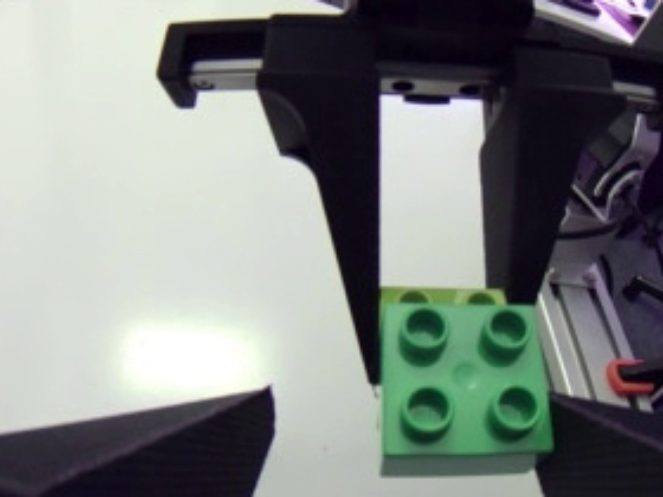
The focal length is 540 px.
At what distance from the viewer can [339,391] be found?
355 mm

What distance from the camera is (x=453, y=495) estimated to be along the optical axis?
0.315m

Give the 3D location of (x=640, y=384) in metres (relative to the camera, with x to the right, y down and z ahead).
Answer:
(0.228, 0.102, 0.344)

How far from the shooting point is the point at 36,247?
38.3cm

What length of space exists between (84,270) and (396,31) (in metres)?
0.326

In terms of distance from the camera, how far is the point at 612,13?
1348 millimetres

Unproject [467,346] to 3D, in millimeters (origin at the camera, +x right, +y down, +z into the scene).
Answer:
(26, 19, 100)

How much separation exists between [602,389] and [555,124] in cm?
29.4

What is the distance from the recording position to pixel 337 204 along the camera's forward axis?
12.9 centimetres

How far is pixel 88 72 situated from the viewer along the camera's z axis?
1.840 ft

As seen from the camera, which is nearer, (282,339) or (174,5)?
(282,339)

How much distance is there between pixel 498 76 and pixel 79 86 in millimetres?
532

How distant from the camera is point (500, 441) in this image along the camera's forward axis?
0.299ft

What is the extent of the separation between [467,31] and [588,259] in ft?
1.061

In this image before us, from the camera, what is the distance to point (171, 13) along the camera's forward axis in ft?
2.316

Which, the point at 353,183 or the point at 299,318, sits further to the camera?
the point at 299,318

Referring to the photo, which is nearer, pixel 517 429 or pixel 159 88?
pixel 517 429

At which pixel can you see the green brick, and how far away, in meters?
(467, 370), 0.098 meters
